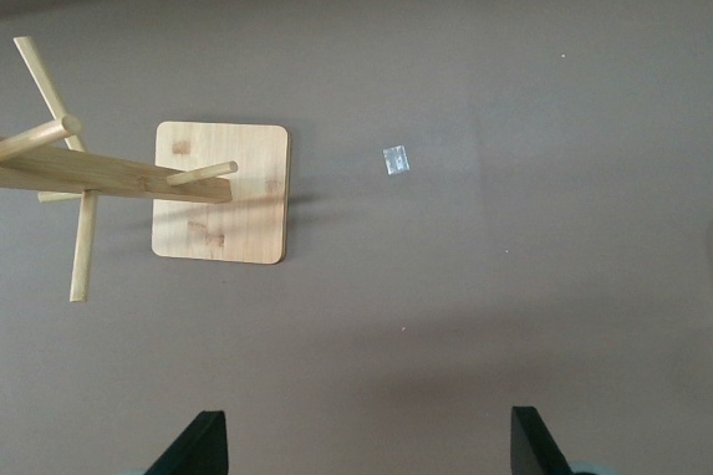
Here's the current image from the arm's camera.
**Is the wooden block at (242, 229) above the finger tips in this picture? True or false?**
True.

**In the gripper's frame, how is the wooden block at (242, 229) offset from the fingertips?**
Left 0.178 meters, up 0.037 meters, forward 0.404 meters.

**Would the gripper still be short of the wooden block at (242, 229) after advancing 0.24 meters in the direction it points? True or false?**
True.

